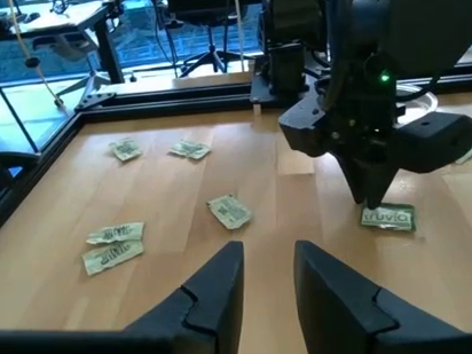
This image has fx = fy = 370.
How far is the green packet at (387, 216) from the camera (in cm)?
36.3
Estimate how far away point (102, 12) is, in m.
1.774
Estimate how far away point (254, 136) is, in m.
0.549
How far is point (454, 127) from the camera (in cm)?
30.1
